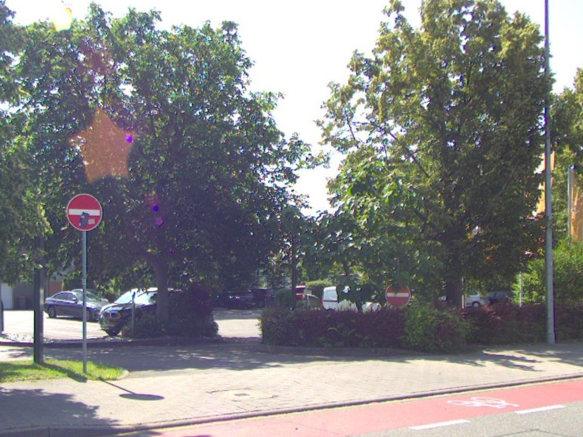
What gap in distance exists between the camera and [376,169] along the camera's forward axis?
61.5ft

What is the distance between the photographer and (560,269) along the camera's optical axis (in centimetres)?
2298

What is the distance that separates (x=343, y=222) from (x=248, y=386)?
7628 mm

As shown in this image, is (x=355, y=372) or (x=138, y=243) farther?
(x=138, y=243)

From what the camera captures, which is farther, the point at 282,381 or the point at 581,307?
the point at 581,307

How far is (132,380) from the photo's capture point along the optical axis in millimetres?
8879

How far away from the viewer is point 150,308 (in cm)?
1975

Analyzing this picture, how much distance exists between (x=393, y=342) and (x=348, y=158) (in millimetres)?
6209

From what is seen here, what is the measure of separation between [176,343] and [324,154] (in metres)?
7.80

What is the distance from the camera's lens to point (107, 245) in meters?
18.2

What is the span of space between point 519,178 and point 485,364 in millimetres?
8117

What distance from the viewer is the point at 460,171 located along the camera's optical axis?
17.6 metres

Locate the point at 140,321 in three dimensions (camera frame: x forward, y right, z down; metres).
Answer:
(19.07, -4.99, 3.24)

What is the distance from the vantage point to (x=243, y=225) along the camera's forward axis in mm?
19035

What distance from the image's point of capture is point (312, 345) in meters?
14.7

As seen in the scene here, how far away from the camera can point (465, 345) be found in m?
15.1

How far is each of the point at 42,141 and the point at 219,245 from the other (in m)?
6.39

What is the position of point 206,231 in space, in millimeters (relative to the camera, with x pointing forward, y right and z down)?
(17619, -2541, 355)

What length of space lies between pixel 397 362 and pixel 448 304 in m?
3.53

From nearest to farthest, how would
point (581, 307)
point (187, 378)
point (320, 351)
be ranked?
point (187, 378) < point (320, 351) < point (581, 307)

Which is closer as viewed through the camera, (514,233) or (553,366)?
(553,366)

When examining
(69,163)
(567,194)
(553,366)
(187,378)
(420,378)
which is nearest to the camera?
(187,378)

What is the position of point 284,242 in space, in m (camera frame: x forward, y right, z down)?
(19.52, -0.30, 0.73)
